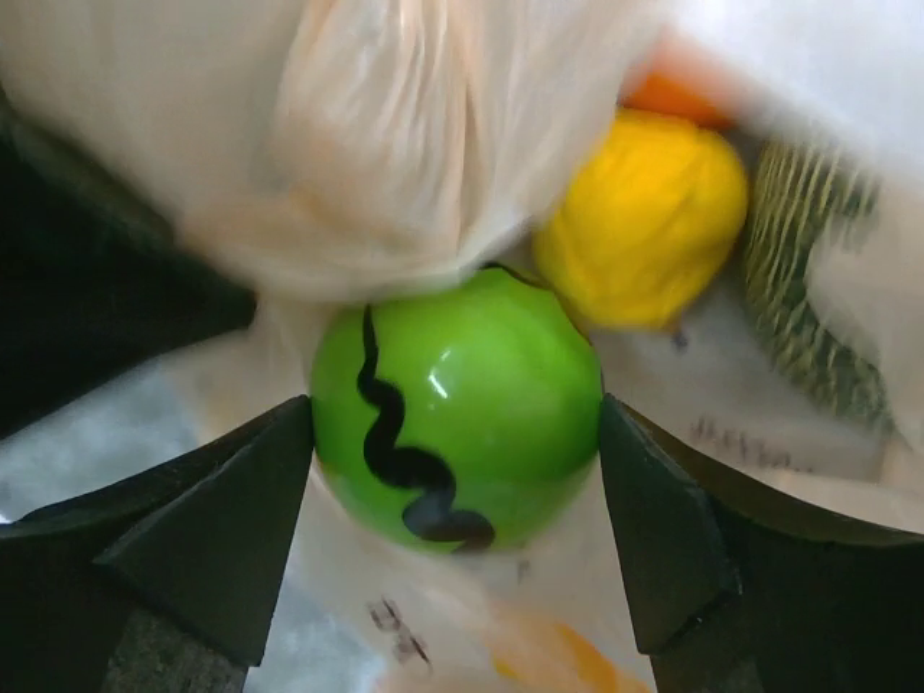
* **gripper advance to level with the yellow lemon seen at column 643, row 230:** 4 cm
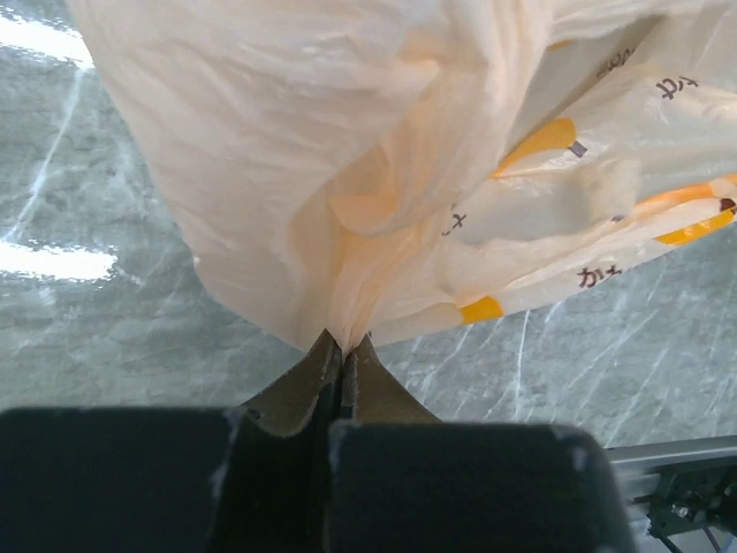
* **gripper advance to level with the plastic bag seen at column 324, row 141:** 6 cm
